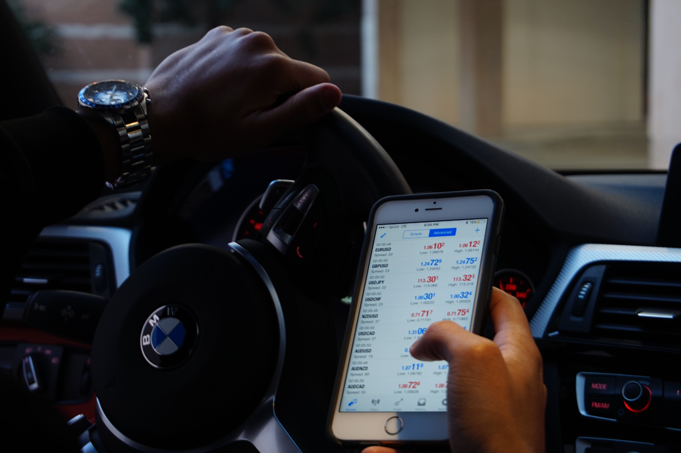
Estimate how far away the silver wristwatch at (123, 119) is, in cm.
91.6
